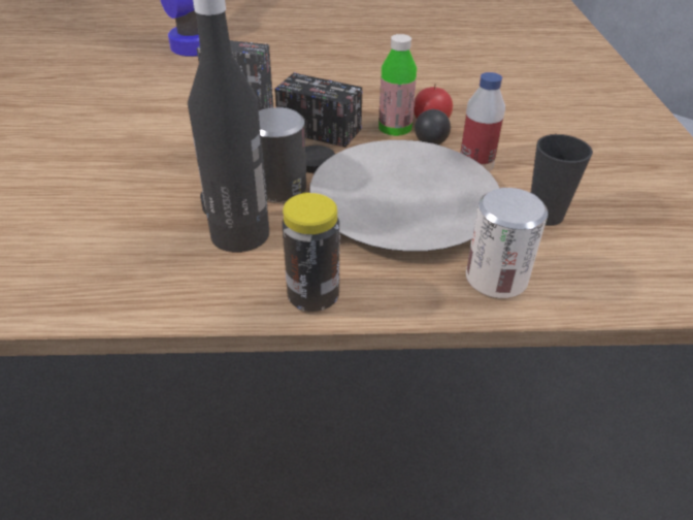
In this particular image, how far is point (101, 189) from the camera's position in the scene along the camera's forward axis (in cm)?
86.7

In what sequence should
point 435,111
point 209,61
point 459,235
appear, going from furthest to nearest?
point 435,111 → point 459,235 → point 209,61

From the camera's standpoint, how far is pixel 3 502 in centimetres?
147.5

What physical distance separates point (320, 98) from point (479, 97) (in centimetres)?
23.6

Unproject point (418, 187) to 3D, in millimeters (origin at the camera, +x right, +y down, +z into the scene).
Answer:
(102, -104, 873)

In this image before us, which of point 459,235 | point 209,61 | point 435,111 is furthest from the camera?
point 435,111

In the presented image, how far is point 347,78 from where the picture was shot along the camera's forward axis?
1.146 meters

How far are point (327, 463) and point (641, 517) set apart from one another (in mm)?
770

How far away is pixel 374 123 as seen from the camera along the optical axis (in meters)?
1.020

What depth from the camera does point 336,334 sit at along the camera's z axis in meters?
0.669

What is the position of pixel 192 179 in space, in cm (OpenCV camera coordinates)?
(-22.3, -11.7, 88.9)

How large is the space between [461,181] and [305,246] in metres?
0.342

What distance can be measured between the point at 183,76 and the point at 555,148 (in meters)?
0.700

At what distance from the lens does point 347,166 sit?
89.2 cm

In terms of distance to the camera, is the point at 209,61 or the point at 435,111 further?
the point at 435,111

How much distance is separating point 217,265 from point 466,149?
402 millimetres

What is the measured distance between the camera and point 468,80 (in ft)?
3.763

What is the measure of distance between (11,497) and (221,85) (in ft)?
4.328

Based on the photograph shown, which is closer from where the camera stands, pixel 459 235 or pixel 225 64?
pixel 225 64

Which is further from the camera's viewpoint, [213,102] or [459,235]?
[459,235]

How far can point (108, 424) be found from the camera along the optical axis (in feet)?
5.382

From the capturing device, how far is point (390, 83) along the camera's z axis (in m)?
0.933

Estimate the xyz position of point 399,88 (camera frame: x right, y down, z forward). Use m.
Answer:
(0.081, -0.262, 0.935)
